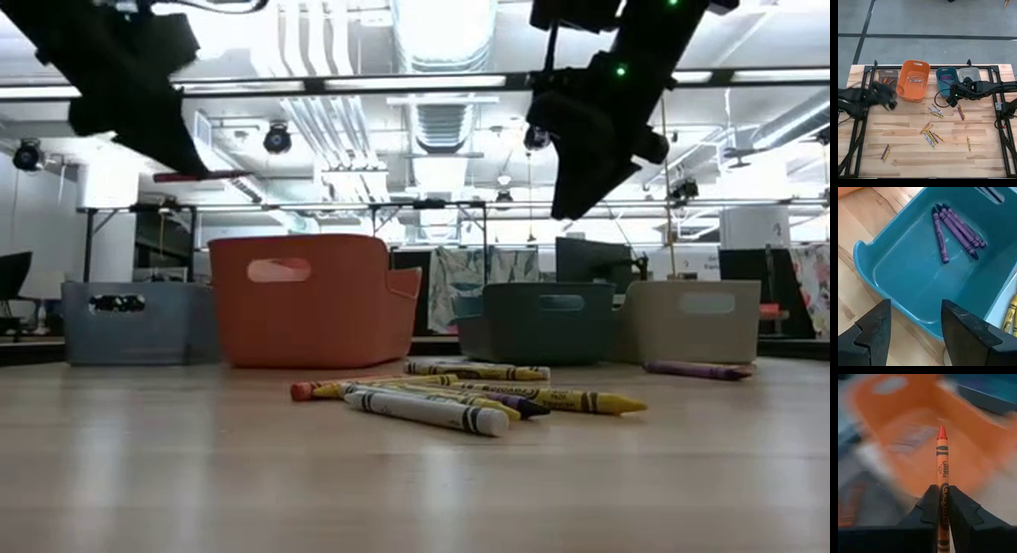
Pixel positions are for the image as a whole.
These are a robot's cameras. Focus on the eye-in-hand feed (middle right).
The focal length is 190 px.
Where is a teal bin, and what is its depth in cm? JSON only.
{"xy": [950, 262], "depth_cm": 27.5}
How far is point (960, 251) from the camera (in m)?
0.282
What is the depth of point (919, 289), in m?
0.257
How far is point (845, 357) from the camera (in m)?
0.037
